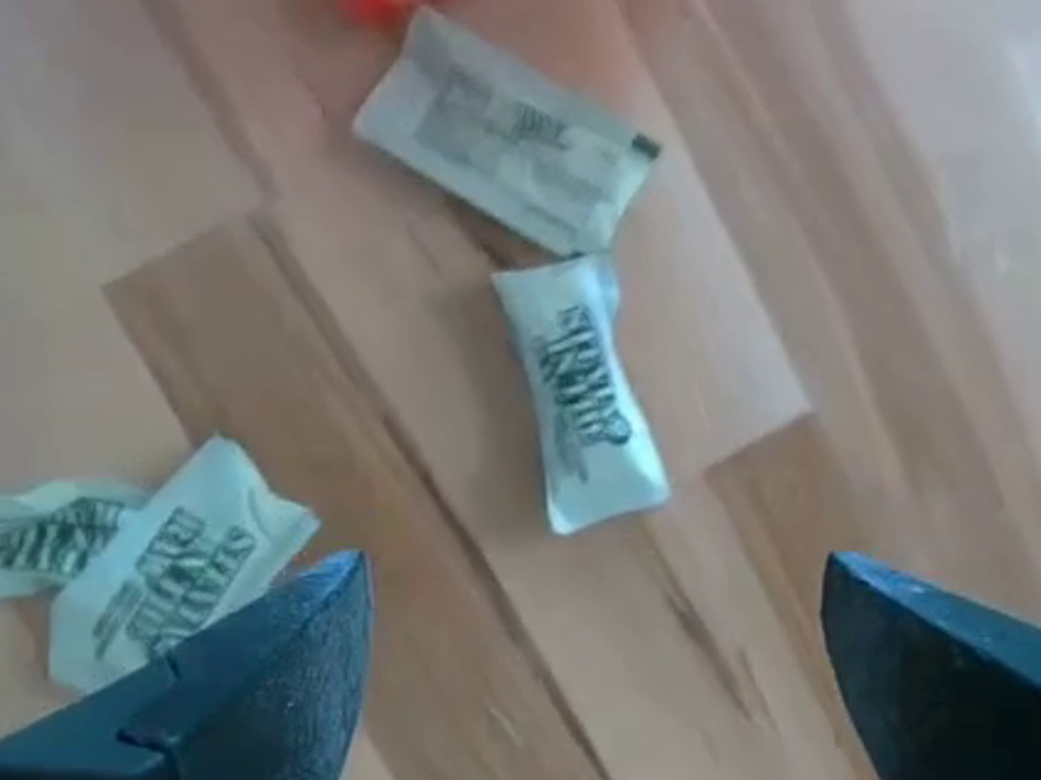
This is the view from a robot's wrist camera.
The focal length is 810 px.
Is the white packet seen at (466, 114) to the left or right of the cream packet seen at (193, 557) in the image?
Right.
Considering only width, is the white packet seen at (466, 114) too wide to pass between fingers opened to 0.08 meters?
No.
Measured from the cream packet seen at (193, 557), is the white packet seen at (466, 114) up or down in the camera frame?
Up.
